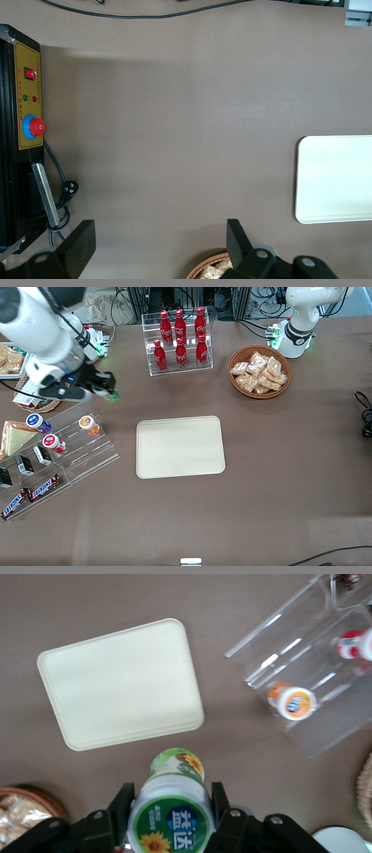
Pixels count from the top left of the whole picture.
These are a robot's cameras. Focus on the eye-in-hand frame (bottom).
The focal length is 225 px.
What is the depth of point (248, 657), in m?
0.512
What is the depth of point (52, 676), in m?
0.571
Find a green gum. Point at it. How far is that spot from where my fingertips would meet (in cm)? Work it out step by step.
Where the fingertips would meet: at (174, 790), depth ≈ 15.5 cm
Green gum: at (171, 809), depth ≈ 12.9 cm
Ahead = object depth - fingertip depth = 12.9 - 15.5 = -2.6 cm
Right of the fingertips ≈ 0.0 cm
Down from the fingertips ≈ 0.2 cm
Straight-line distance = √(ahead² + right² + down²) = √((-2.6)² + 0.0² + 0.2²) = 2.6 cm
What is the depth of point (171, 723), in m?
0.568
